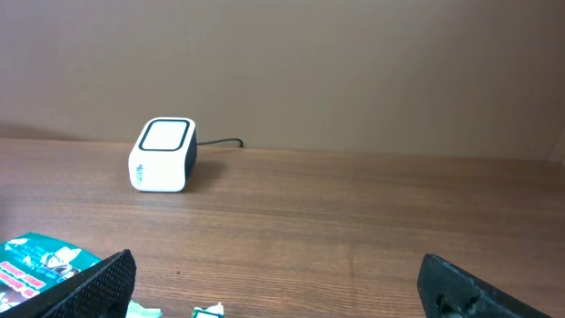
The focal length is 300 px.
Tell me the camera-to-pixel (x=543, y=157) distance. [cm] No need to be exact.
About 61 cm
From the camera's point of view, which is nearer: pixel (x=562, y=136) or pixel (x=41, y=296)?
Pixel (x=41, y=296)
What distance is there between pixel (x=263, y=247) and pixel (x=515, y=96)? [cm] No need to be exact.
About 55 cm
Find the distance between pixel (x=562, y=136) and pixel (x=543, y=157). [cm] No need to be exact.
About 5 cm
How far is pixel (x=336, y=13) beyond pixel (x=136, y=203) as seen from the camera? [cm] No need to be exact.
About 7 cm
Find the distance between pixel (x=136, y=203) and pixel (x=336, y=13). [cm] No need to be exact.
About 46 cm
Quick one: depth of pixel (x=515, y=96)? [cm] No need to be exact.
About 56 cm
